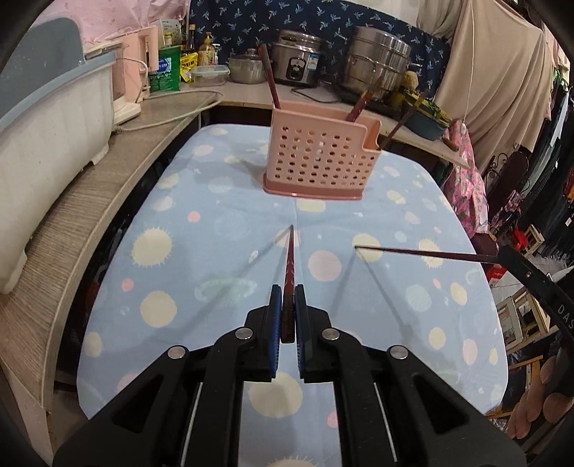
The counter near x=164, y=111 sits 0.42m from the camera.
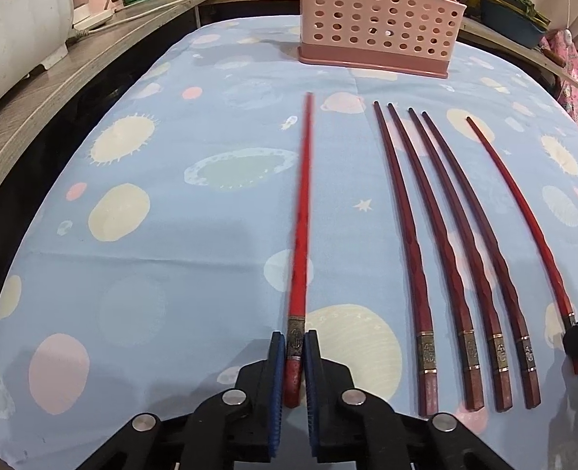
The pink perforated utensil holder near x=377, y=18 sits 0.24m from the camera.
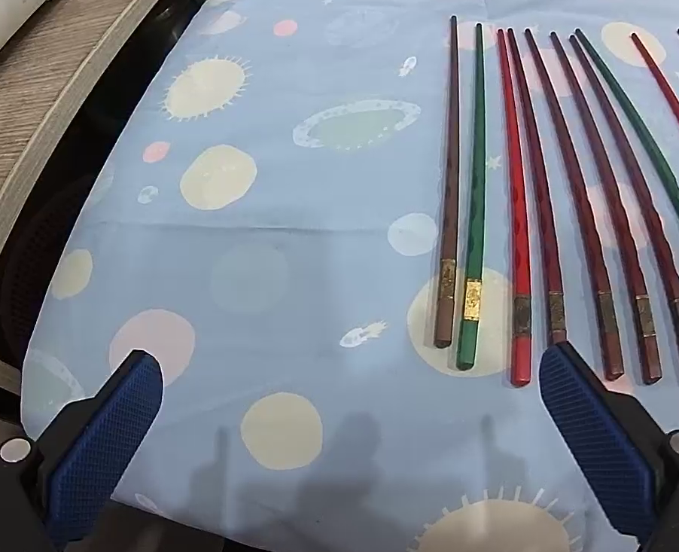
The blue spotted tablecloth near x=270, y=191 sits 0.25m from the camera.
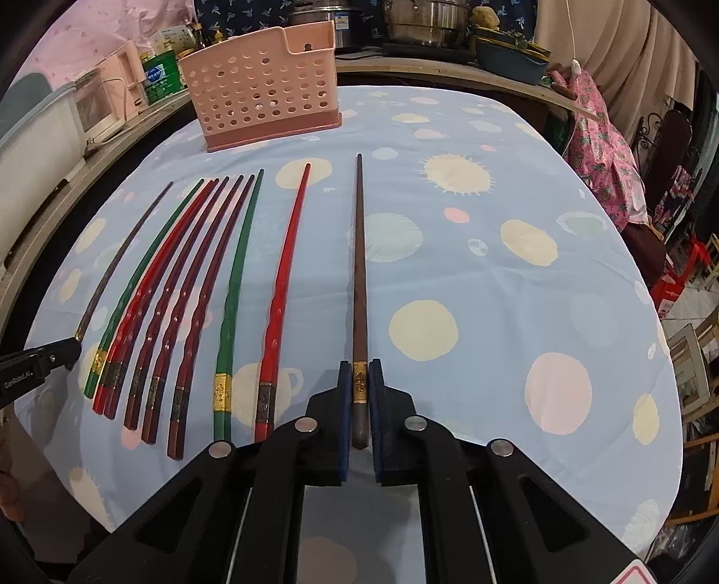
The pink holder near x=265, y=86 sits 0.23m from the camera.
